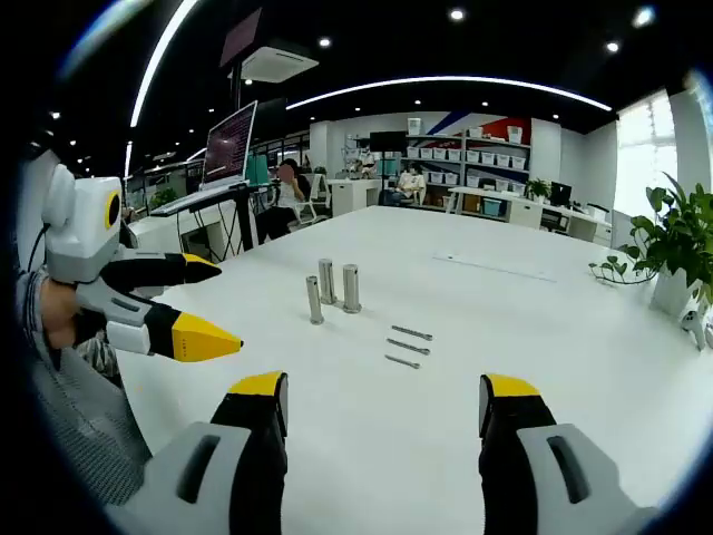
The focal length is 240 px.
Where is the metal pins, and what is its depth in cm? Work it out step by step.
Location: (326, 281)
Edge pixels: (323, 258), (328, 303)
Apparent size = sqrt((328 - 323)^2 + (303 - 258)^2) = 45 px
Real size: about 6.7 cm
Depth = focal length * real size / apparent size = 240 * 6.7 / 45 = 35.7 cm
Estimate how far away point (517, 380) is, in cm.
11.2
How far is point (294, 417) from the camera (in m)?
0.17
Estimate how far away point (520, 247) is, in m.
0.60
